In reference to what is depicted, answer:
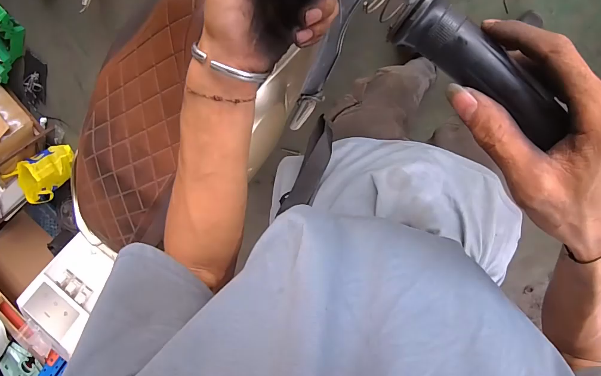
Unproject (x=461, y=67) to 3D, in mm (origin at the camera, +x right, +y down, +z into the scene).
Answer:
(81, -61, 166)

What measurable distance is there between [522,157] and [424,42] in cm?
7.6

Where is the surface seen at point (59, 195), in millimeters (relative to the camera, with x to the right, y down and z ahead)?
(-1628, 72, 2073)

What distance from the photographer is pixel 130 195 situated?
0.709 m

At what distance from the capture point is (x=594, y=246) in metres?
0.159

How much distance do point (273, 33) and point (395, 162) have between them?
0.827 ft

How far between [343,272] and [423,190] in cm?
20.5

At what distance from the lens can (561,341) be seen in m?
0.270

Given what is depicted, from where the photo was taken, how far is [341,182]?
436 millimetres

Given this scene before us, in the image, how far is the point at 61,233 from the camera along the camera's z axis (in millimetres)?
2368

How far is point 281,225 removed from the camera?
0.318 m

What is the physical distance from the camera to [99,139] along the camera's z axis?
0.676 m

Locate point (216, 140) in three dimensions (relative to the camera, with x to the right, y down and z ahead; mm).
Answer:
(-67, -37, 283)

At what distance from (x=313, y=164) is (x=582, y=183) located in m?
0.341

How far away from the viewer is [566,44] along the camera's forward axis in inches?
5.10

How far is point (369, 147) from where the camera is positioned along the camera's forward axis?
49.3 cm
